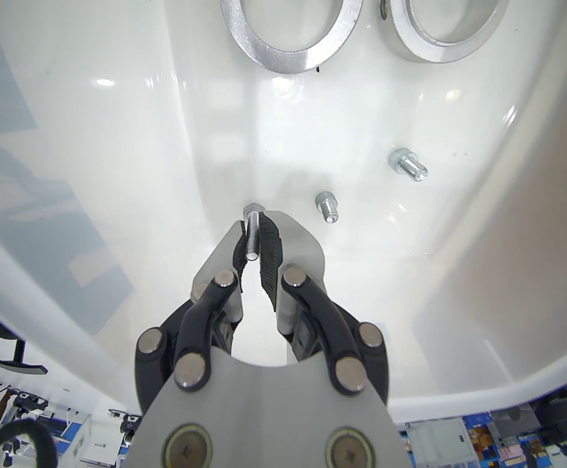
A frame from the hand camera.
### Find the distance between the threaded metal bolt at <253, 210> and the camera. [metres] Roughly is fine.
0.14

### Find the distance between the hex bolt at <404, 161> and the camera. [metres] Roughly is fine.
0.11

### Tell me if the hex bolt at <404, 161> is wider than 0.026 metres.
no

